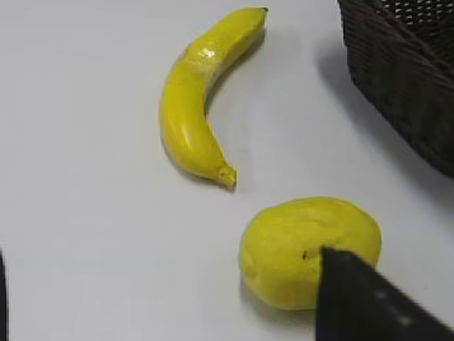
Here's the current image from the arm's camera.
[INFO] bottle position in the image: bottle not found
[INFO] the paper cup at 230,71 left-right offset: not in view
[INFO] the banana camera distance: 0.48 metres
